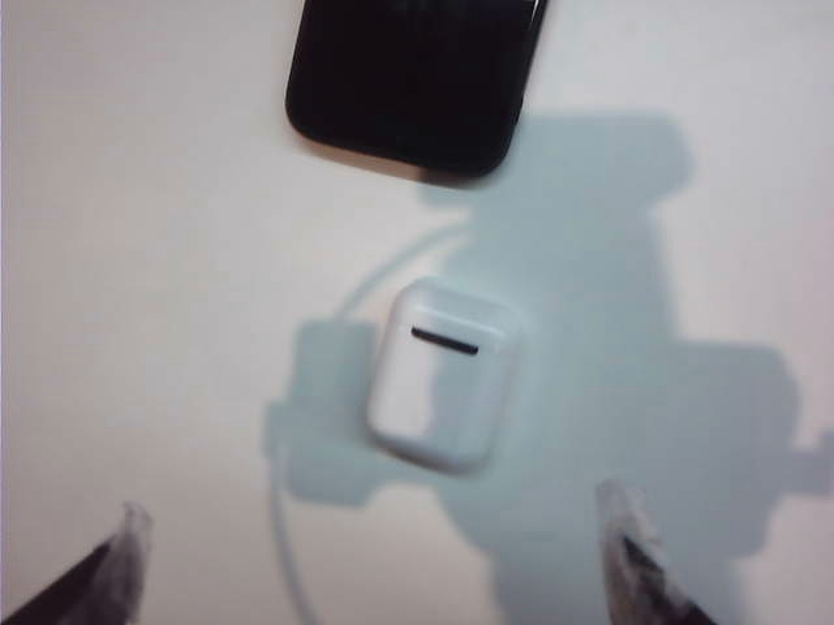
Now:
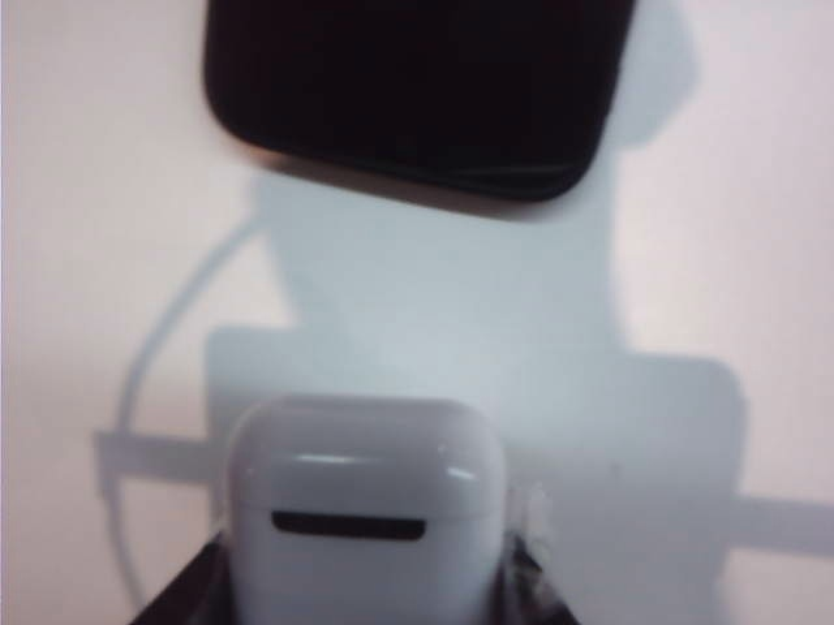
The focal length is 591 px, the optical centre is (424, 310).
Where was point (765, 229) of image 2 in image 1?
[605, 192]
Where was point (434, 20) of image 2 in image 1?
[414, 67]
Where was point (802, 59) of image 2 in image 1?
[625, 92]
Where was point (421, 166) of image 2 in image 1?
[404, 149]
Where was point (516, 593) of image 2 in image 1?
on the gripper
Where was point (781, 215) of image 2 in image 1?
[614, 183]
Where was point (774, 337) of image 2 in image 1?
[612, 258]
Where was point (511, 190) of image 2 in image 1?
[455, 164]
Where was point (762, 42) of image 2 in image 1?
[602, 83]
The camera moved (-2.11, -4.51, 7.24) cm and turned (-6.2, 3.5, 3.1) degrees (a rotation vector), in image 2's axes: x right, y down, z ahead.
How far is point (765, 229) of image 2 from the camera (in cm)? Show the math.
In image 1: (605, 192)
Lens distortion: small
Corrected for the turn = (605, 192) rotated by (6.2, -3.5, -3.1) degrees = (562, 117)
Parallax in x = 562 − 765 = -203 px
Pixels from centre = 562 − 424 = 138 px
Depth = (focal length × move right − pixels from centre × move ahead) / parallax = (591 × (-2.11) − 138 × 7.24) / (-203) = (-1247.01 − 999.12) / (-203) = -2246.13 / (-203) = 11.1 cm
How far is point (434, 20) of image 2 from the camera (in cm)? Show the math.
In image 1: (414, 67)
Lens distortion: small
Corrected for the turn = (414, 67) rotated by (6.2, -3.5, -3.1) degrees = (361, -11)
Parallax in x = 361 − 434 = -73 px
Pixels from centre = 361 − 424 = -63 px
Depth = (focal length × move right − pixels from centre × move ahead) / parallax = (591 × (-2.11) − (-63) × 7.24) / (-73) = (-1247.01 − (-456.12)) / (-73) = -790.89 / (-73) = 10.8 cm
